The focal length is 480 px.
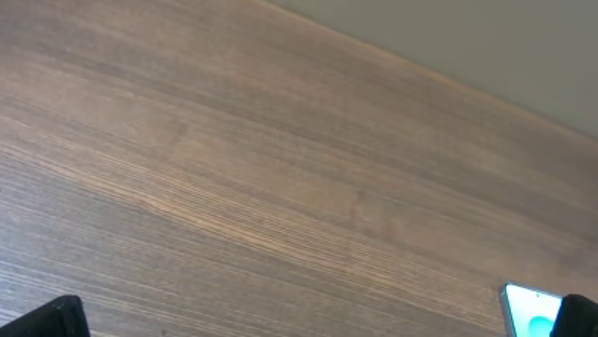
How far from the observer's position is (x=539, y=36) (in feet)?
1.95

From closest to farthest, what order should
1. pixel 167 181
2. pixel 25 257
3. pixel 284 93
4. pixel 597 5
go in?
pixel 25 257
pixel 167 181
pixel 284 93
pixel 597 5

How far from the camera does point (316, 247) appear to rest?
0.38m

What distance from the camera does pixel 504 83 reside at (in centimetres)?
64.8

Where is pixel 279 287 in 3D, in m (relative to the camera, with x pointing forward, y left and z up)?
(0.346, 0.013, -0.084)

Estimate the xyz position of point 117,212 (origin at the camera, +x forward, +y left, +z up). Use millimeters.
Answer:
(345, 127, -30)

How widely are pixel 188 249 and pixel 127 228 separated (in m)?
0.04

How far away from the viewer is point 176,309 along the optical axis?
312 millimetres

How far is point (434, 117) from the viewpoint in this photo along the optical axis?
57.1cm

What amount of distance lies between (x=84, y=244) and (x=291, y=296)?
0.468 ft

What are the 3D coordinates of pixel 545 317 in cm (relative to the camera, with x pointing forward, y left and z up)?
(39.8, -21.0, -12.6)

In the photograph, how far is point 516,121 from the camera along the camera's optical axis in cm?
63.0

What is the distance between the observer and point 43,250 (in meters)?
0.31

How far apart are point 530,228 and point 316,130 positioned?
0.24 metres

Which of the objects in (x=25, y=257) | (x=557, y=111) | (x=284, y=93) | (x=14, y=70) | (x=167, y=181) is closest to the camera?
(x=25, y=257)

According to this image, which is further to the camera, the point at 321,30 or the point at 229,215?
the point at 321,30

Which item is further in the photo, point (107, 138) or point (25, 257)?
point (107, 138)

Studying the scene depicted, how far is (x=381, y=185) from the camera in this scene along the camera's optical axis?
1.497 ft

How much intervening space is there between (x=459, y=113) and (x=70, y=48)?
1.453ft

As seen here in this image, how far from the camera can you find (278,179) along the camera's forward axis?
16.44 inches

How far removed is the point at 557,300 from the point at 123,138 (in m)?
0.40

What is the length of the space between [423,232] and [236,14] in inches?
13.56

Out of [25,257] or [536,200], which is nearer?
[25,257]
